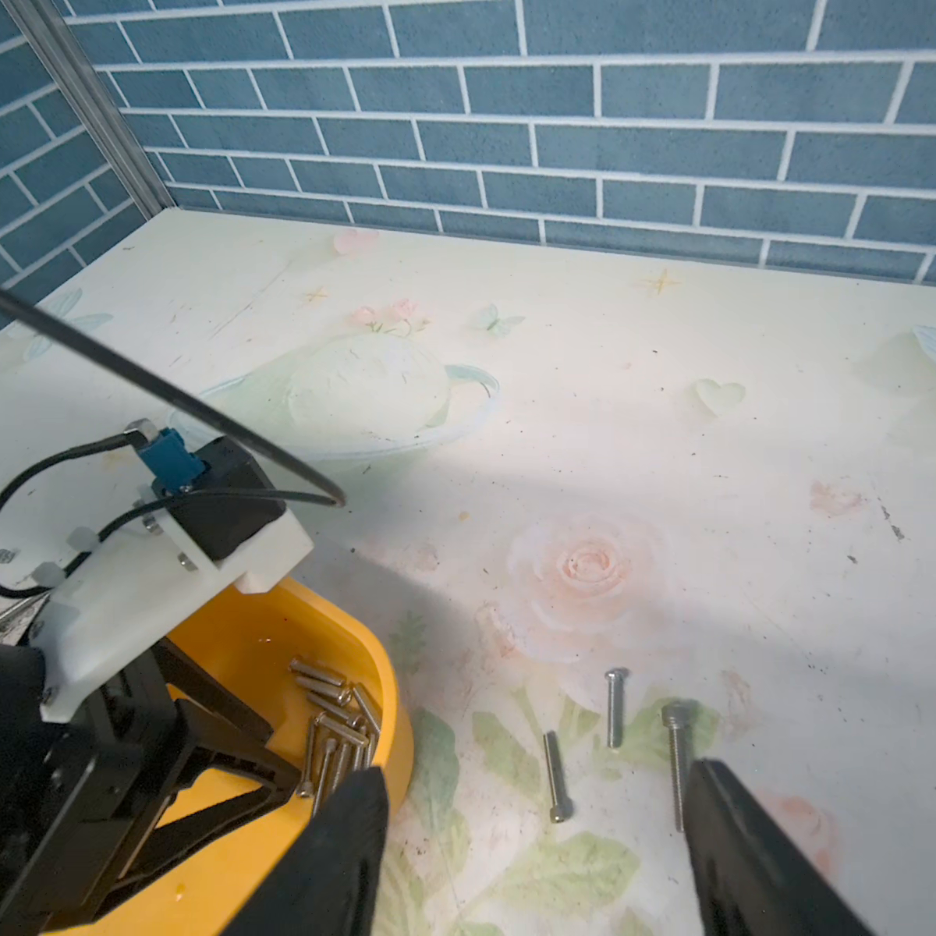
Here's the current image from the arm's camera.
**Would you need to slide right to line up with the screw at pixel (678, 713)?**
yes

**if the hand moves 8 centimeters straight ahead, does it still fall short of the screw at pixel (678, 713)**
yes

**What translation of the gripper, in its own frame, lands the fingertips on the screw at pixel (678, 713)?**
right 7.5 centimeters / down 11.9 centimeters / forward 12.2 centimeters

